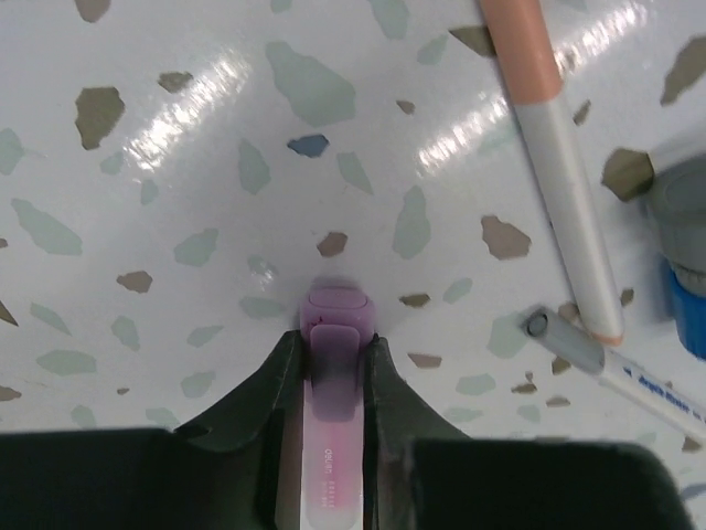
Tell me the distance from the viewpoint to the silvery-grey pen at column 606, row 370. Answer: Approximately 156 millimeters.
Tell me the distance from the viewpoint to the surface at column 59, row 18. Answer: Approximately 103 millimeters.
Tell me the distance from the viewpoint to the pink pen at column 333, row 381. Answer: Approximately 137 millimeters.
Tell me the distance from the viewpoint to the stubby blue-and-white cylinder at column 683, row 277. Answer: Approximately 129 millimeters.
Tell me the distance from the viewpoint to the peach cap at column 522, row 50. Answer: Approximately 106 millimeters.
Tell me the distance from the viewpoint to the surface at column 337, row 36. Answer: Approximately 108 millimeters.
